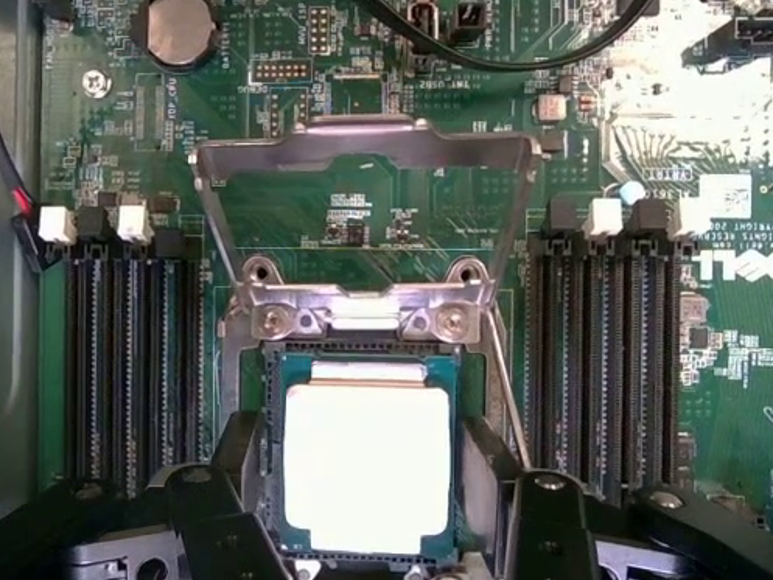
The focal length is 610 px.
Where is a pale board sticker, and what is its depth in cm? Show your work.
Position in the image: (727, 193)
Edges: (700, 196), (752, 196)
Apparent size = 752 - 700 = 52 px
True size ≈ 1.3 cm
Distance = focal length · true size / apparent size = 610 · 1.3 / 52 = 15.2 cm
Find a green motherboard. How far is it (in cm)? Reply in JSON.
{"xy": [669, 118], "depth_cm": 15.9}
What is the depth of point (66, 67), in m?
0.171
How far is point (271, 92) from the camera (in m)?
0.167
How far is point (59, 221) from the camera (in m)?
0.153
